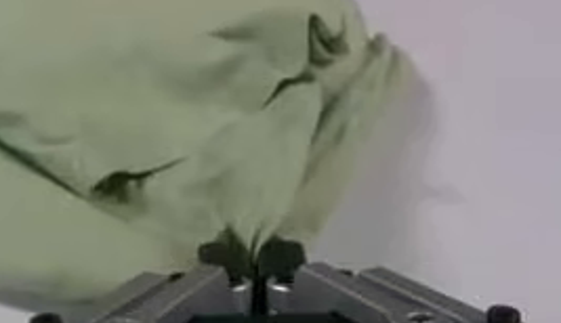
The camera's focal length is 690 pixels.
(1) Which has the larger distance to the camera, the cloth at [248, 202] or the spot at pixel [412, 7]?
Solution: The spot at pixel [412, 7] is deeper.
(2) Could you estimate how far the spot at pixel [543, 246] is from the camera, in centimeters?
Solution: The camera is 30.7 cm from the spot at pixel [543, 246].
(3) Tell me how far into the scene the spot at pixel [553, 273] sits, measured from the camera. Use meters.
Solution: Looks like 0.296 m.
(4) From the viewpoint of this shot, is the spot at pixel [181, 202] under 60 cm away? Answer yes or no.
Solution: yes
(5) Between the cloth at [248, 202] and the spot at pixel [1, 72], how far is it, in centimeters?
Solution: Straight line: 13.9 cm.
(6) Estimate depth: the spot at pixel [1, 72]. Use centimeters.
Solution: It's about 31.8 cm away.
